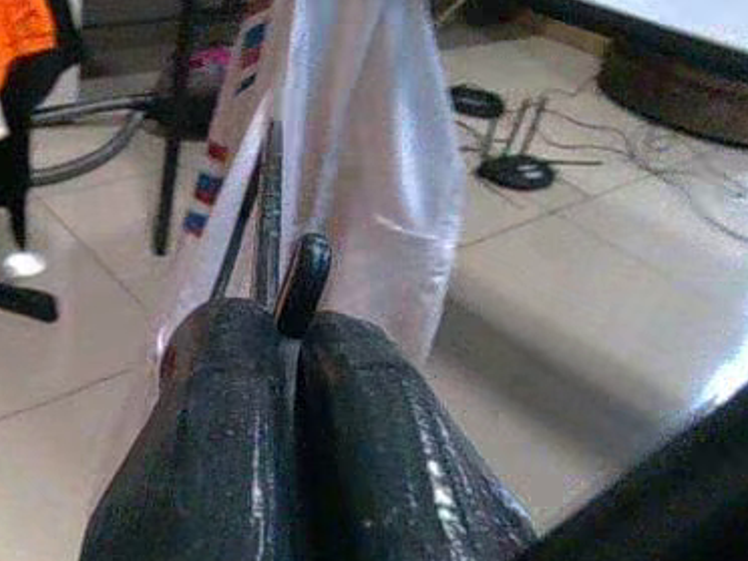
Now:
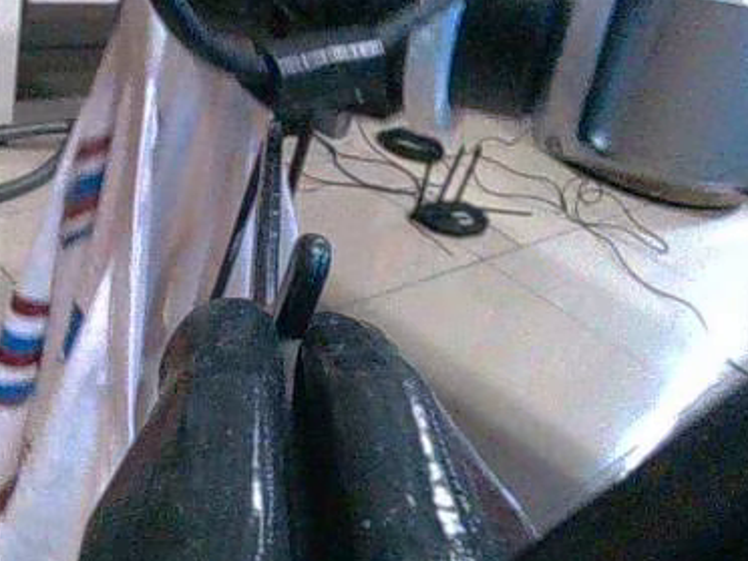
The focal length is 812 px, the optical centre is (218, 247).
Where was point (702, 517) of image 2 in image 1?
on the gripper
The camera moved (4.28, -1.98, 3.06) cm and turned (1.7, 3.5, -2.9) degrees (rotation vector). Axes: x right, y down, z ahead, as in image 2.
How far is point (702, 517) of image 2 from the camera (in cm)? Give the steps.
Same point in image 1: it moves with the camera, so can't triangulate
Depth by eye ≈ 5.6 cm
